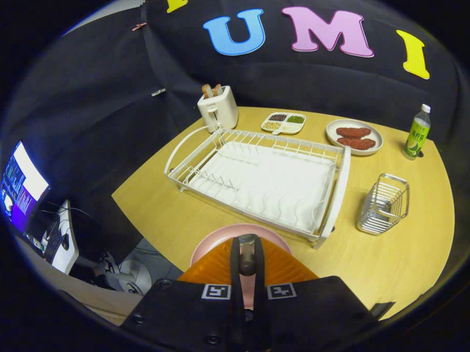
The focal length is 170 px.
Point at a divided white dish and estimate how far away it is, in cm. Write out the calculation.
Pixel: (283, 123)
Endpoints: (262, 123), (304, 123)
Size in pixels = 304 - 262 = 42 px
Actual size: about 15.7 cm
Distance from the camera = focal length * actual size / size in pixels = 170 * 15.7 / 42 = 63.5 cm
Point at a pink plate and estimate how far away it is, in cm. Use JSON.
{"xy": [219, 238], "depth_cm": 32.0}
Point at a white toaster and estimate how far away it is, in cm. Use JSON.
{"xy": [218, 109], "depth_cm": 55.5}
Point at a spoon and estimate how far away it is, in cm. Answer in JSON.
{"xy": [247, 256], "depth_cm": 10.7}
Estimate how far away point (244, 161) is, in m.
0.48
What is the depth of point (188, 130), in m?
0.74
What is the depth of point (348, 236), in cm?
26.8
